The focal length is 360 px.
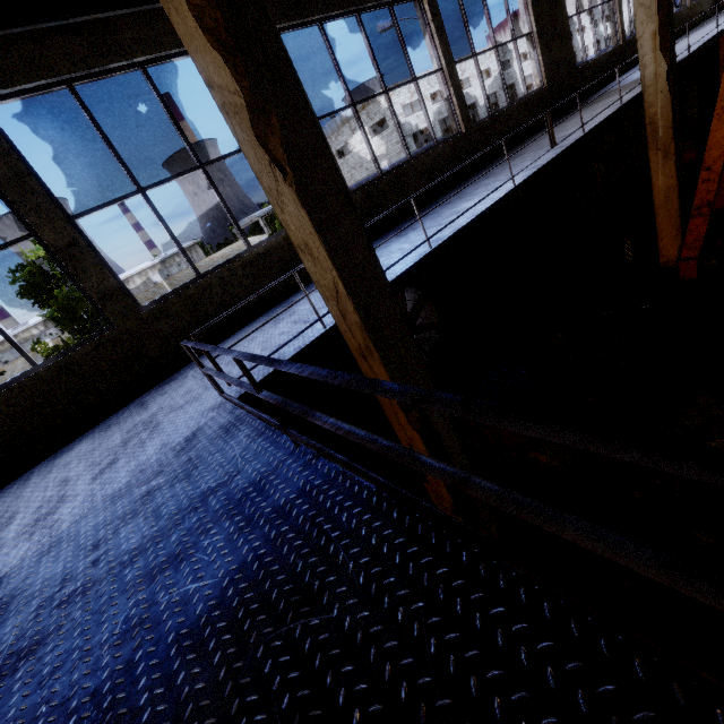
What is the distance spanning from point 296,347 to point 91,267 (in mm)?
3047

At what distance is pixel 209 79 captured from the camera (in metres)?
2.71

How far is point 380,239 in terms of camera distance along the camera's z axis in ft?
22.6

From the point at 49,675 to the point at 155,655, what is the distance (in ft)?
1.93

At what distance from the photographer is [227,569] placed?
5.10 feet

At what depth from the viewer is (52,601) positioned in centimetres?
193

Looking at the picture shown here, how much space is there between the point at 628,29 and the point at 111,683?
320ft

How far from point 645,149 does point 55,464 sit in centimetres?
2066

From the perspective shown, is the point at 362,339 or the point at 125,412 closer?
the point at 362,339

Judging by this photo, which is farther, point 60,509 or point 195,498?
point 60,509

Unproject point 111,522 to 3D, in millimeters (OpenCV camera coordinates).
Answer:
(-1641, 1048, 2371)

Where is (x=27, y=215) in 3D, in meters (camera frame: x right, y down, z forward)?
(-3.83, -1.68, 4.15)

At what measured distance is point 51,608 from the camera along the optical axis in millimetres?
1889

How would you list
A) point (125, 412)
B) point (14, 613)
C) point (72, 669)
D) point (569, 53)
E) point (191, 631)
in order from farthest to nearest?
point (569, 53) → point (125, 412) → point (14, 613) → point (72, 669) → point (191, 631)

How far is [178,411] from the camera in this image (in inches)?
145

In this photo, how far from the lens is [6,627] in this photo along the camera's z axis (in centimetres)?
193

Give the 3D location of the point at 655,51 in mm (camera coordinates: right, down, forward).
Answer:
(5791, -6125, 7141)

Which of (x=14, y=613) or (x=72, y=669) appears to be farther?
(x=14, y=613)

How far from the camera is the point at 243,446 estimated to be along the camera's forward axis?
2.42 meters

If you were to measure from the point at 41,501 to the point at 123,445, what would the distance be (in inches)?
30.4

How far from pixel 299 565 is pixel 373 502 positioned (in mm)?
370

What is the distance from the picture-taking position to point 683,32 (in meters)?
16.0

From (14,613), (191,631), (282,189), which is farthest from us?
(282,189)
